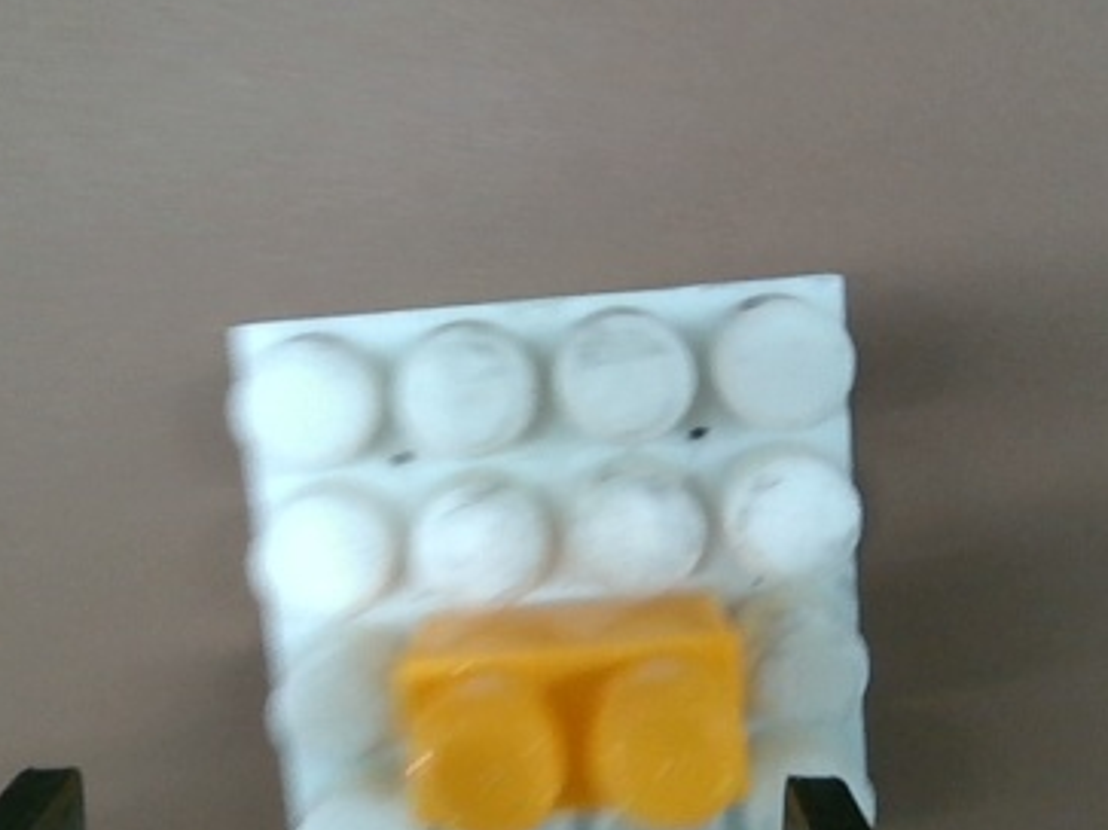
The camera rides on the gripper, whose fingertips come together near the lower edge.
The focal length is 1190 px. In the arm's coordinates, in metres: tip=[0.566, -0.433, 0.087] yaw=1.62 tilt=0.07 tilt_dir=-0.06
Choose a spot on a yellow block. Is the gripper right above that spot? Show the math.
Yellow block: at (569, 706)
Where the gripper would land: (457, 662)
Error right in the image ≈ 0.020 m
Error up in the image ≈ -0.007 m
Image right, in the arm's axes = (cos(yaw), sin(yaw)) = (cos(1.62), sin(1.62)) = (-0.049, 0.999)
Image up, in the arm's axes = (-sin(yaw), cos(yaw)) = (-0.999, -0.049)
Move = error right × image right + error up × image up = 0.020 × (-0.049, 0.999) + (-0.007) × (-0.999, -0.049) = (0.006, 0.020) m
New position = tip + move = (0.566, -0.433) + (0.006, 0.020) = (0.572, -0.413) m
Distance to move = √(0.006² + 0.020²) = 0.021 m
Lined up (within 0.02 m)? 0.021 ≥ 0.02, so no
